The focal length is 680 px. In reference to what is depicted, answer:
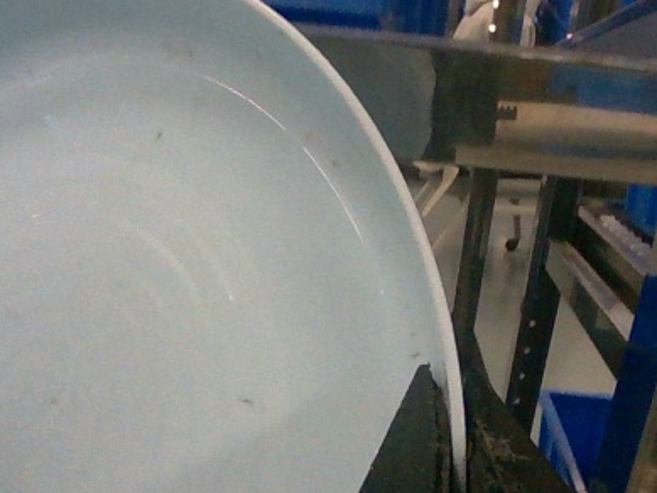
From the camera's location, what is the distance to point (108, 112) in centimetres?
14.4

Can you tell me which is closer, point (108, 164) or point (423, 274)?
point (423, 274)

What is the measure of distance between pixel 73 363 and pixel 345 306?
0.196 ft

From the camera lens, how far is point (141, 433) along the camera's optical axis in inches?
5.02

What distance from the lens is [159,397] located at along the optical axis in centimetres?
12.7

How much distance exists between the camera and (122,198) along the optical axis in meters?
0.140

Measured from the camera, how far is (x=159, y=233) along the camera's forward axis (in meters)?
0.134

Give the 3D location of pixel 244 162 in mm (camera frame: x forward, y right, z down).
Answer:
(127, -15, -15)

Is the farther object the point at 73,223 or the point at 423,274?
the point at 73,223

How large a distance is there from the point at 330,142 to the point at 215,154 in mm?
29

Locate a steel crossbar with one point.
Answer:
(576, 120)

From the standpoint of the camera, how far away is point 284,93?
0.116 m

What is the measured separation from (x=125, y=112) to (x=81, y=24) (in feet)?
0.064

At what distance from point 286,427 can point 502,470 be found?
5.0cm

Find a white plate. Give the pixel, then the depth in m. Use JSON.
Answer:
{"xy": [120, 323], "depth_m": 0.133}

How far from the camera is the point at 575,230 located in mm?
923

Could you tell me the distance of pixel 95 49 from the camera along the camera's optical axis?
143 mm

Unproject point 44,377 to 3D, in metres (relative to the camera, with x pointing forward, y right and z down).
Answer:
(0.139, -0.056, 0.026)

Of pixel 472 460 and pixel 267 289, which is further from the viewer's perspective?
pixel 267 289
